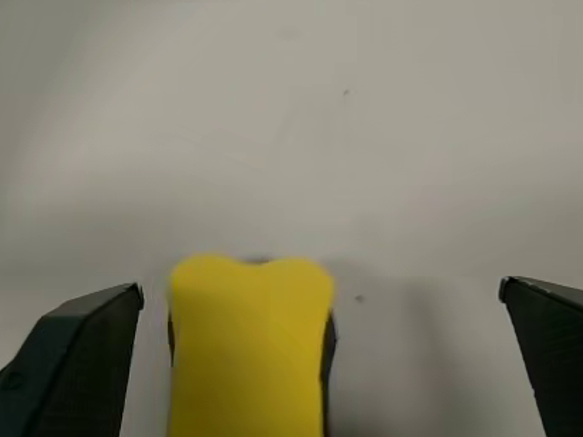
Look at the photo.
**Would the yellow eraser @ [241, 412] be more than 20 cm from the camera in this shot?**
no

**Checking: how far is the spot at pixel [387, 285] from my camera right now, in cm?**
13.8 cm

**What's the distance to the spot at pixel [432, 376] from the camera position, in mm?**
126 mm

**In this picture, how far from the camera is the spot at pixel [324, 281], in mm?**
119 mm

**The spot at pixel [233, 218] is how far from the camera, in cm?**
14.4 cm

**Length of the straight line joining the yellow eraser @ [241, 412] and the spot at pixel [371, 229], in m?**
0.063 m

